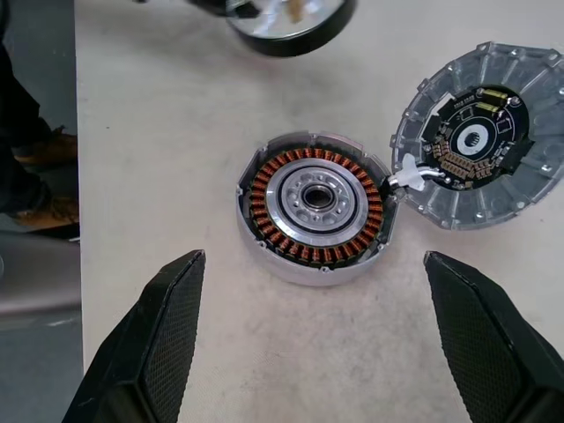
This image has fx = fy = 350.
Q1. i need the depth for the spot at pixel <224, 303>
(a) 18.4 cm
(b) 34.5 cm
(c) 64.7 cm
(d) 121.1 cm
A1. a

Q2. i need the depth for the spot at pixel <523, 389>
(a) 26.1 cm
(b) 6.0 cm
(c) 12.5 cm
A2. b

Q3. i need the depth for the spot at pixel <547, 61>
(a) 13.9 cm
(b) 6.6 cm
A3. a

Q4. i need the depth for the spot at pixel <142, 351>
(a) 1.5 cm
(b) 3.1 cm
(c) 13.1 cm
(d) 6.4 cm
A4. d

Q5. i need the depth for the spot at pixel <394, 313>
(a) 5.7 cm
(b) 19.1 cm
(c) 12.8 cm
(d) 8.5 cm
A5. b

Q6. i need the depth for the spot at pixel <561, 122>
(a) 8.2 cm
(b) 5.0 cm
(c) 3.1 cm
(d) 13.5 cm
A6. d

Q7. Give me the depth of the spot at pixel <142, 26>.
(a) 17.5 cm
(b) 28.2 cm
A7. b

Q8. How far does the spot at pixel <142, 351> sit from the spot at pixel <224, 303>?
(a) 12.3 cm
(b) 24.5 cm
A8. a

